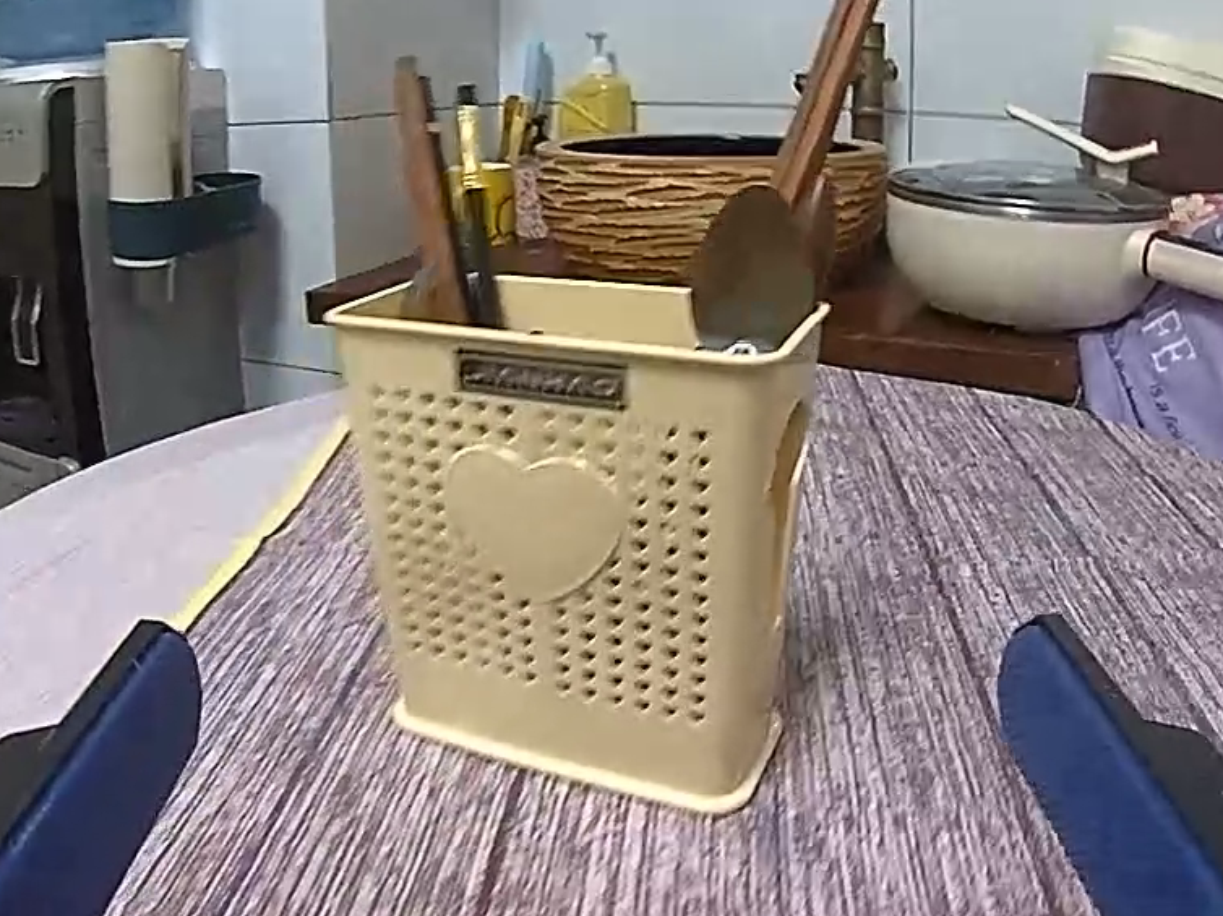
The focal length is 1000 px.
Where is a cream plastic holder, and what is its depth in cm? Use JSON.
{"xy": [581, 487], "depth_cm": 27.7}
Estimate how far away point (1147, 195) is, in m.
0.829
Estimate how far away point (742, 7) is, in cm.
127.4
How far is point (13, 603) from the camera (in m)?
0.407
